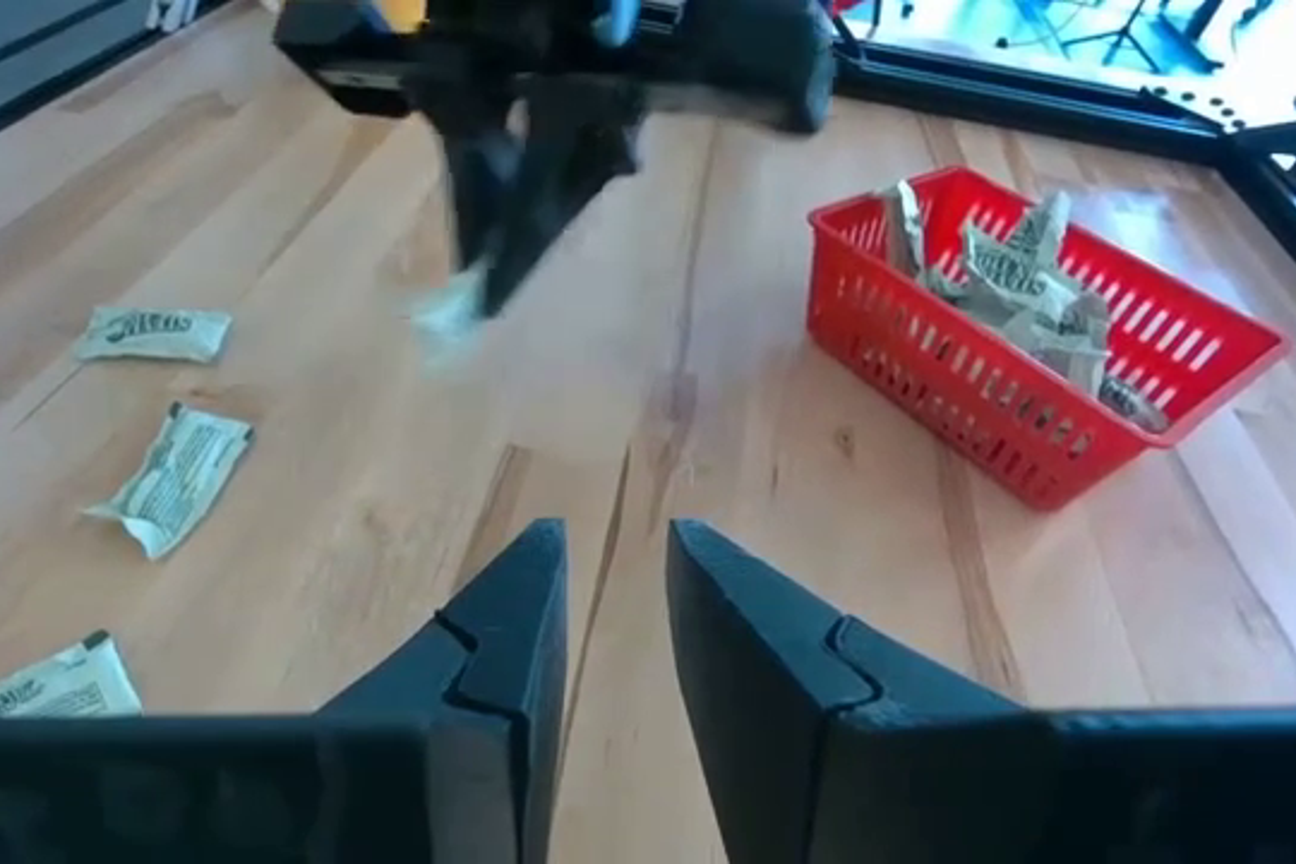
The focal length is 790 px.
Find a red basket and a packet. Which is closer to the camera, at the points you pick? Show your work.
Red basket: at (999, 406), depth ≈ 28.1 cm
Packet: at (162, 502), depth ≈ 24.7 cm
Compare the depths: 24.7 < 28.1
Closer: packet
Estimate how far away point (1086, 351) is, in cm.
26.8
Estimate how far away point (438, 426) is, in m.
0.291
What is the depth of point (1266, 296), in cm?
42.1
